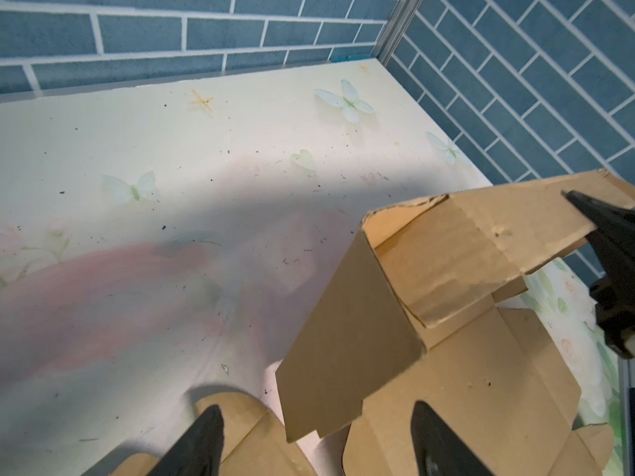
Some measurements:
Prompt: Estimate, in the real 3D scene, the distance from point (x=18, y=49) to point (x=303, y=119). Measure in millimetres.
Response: 288 millimetres

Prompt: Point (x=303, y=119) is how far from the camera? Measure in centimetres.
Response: 40 centimetres

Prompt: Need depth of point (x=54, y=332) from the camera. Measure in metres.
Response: 0.17 metres

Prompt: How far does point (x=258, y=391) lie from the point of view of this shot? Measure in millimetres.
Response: 202 millimetres

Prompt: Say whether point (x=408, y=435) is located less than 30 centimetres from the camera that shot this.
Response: yes

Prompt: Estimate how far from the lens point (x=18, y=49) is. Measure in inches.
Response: 10 inches

